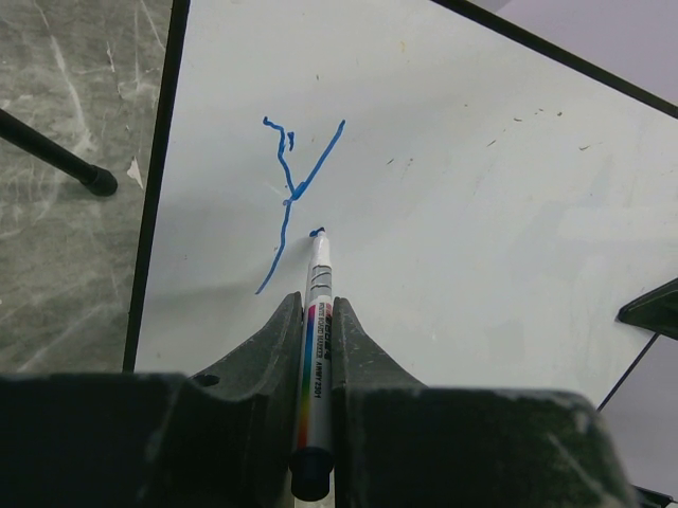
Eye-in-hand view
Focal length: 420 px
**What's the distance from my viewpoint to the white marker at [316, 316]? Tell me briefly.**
In this image, the depth of the white marker at [316, 316] is roughly 13.0 centimeters.

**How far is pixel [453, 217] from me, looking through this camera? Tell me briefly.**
From where the picture was taken, pixel [453, 217] is about 22.4 centimeters away.

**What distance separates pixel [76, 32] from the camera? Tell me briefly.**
Along the camera's viewing axis, pixel [76, 32] is 34.1 centimeters out.

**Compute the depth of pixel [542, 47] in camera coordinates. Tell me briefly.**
From where the picture was taken, pixel [542, 47] is about 18.9 centimeters away.

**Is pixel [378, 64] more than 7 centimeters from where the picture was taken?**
Yep

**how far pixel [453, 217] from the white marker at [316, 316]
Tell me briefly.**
A string stretched from pixel [453, 217] to the white marker at [316, 316] would measure 12.3 centimeters.

